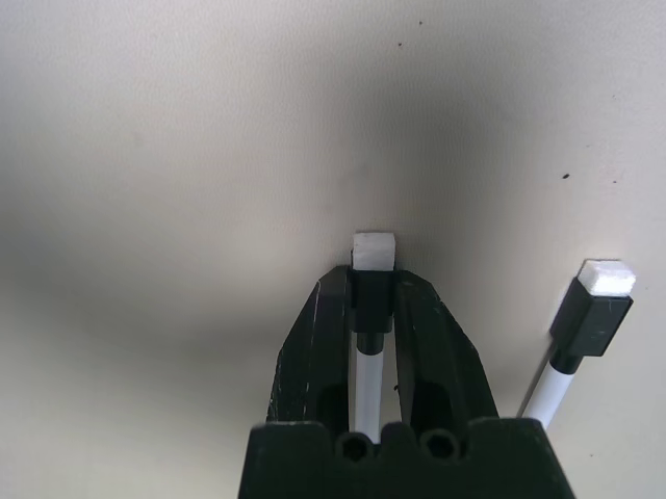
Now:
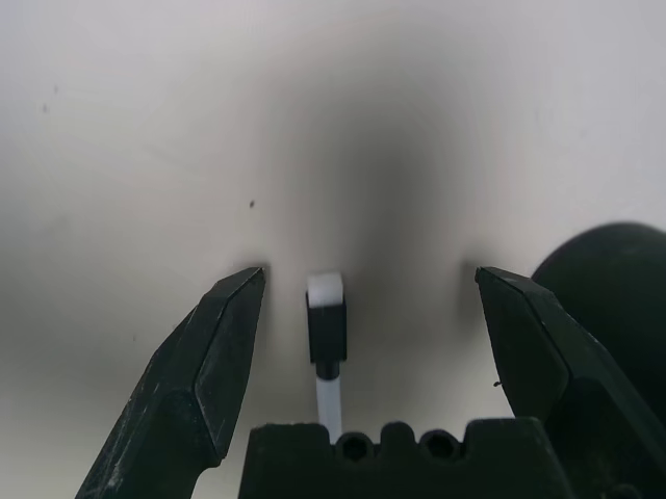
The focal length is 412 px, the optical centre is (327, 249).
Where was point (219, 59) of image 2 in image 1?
[640, 0]
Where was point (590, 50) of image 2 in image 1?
out of view
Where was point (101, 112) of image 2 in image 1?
[476, 53]
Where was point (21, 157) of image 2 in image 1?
[368, 95]
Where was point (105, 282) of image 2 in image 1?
[390, 241]
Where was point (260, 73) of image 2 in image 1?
out of view
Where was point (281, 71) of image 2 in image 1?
out of view
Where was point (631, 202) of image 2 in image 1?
out of view
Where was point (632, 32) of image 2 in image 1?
out of view
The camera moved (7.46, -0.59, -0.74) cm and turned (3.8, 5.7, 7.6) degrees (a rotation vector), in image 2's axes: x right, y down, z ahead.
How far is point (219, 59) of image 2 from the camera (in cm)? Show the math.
Match in image 1: (640, 0)
Lens distortion: small
Without the rotation = (640, 0) rotated by (-3.8, -5.7, -7.6) degrees = (540, 17)
Disparity in x = 540 − 219 = 321 px
Pixels from centre = 540 − 327 = 213 px
Depth = (focal length × move right − pixels from centre × move ahead) ÷ disparity = (412 × 7.46 − 213 × (-0.74)) ÷ 321 = (3073.52 − (-157.62)) ÷ 321 = 3231.14 ÷ 321 = 10.1 cm
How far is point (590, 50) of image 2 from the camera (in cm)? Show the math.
Match in image 1: out of view, so can't triangulate
Estimated depth ≈ 11.0 cm
